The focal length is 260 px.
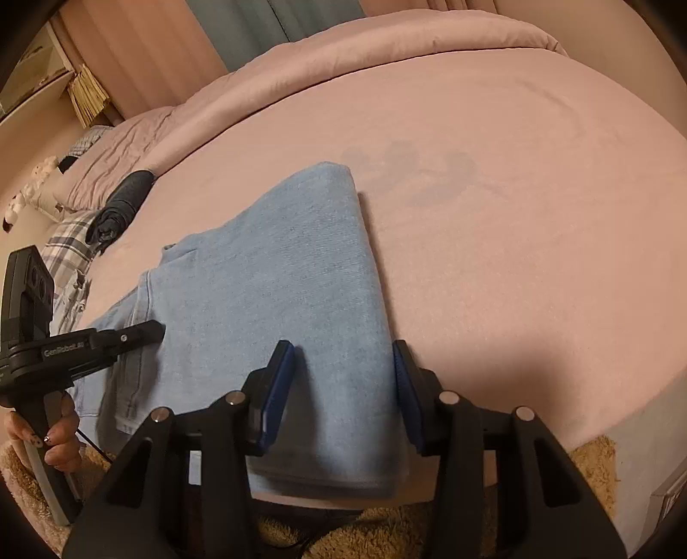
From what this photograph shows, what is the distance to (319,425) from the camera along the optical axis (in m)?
0.101

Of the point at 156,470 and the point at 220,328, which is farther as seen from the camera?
the point at 220,328

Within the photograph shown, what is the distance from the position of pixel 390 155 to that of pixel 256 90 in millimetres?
509

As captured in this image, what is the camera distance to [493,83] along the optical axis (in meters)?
0.247

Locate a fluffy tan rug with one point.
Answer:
(387,525)

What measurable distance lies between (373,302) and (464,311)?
4.7cm

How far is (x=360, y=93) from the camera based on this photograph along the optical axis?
0.352 metres

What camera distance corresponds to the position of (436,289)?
135mm

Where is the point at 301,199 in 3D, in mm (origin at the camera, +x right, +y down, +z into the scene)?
(-26, -52, 161)

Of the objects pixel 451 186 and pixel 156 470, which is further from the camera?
pixel 451 186

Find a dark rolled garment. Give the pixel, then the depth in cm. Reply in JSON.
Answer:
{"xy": [123, 202], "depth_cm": 48.3}

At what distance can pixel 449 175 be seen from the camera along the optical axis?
17.6 centimetres

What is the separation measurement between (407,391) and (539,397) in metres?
0.067

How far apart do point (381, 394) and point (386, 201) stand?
5.29 inches

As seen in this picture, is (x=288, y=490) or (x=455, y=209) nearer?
(x=288, y=490)

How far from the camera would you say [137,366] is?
0.549ft

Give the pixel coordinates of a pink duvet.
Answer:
[387, 52]

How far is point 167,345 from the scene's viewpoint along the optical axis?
0.559 feet

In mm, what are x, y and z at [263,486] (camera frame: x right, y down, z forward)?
(-40, 105, 100)

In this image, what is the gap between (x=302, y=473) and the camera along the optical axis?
0.093 m
